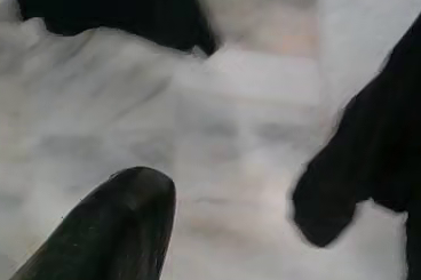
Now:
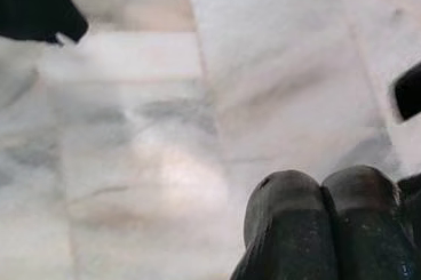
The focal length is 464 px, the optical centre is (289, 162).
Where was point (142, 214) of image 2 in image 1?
[236, 230]
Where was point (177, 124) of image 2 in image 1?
[287, 148]
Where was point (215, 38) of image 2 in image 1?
[339, 70]
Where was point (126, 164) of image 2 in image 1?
[231, 178]
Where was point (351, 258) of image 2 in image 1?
on the gripper
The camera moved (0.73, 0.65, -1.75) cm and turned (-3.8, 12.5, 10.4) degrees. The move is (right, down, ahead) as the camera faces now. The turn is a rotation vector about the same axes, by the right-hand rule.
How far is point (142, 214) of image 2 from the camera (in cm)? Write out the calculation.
Match in image 1: (236, 230)
Lens distortion: small
Corrected for the turn = (236, 230) rotated by (3.8, -12.5, -10.4) degrees = (142, 220)
Shift in y = 220 − 214 = 6 px, too small to triangulate
Estimated depth ≈ 79.7 cm
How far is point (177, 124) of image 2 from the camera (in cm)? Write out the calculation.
Match in image 1: (287, 148)
Lens distortion: small
Corrected for the turn = (287, 148) rotated by (3.8, -12.5, -10.4) degrees = (179, 126)
Shift in x = 179 − 177 = 2 px, too small to triangulate
Estimated depth ≈ 86.9 cm
